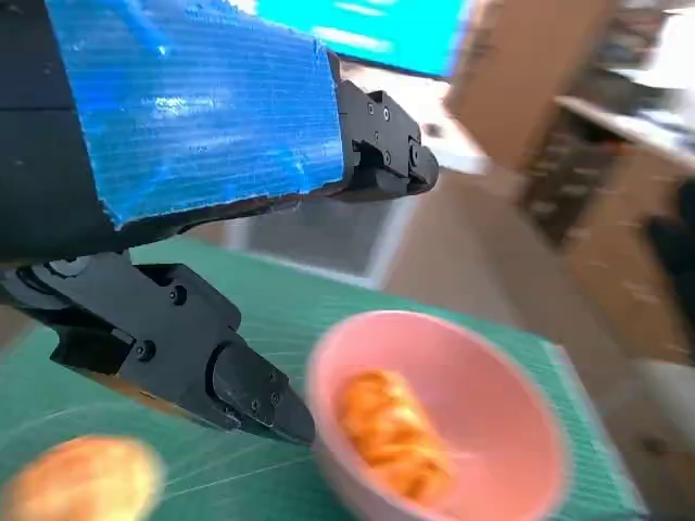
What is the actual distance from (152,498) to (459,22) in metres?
1.274

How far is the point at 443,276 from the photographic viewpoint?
2069 mm

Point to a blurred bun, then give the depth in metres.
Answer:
[81,480], 0.244 metres

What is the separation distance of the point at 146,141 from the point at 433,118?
1572 mm

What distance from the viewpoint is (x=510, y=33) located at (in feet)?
11.442

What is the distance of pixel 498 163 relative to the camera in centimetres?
372.9

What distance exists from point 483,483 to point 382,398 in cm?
10.9

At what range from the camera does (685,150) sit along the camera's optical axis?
6.591ft

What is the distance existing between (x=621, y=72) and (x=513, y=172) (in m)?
1.060

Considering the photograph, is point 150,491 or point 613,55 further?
point 613,55

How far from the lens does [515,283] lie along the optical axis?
7.190 feet

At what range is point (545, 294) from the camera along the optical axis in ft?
7.138

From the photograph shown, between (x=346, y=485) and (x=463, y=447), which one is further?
(x=463, y=447)

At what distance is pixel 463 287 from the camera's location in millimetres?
2035

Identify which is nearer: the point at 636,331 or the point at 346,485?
the point at 346,485

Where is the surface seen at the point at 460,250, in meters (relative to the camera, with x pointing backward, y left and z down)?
(-2.358, -0.635, -0.073)

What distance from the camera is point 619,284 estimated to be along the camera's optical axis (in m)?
2.026

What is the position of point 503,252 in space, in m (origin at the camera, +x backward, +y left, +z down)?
(-2.477, -0.915, -0.064)
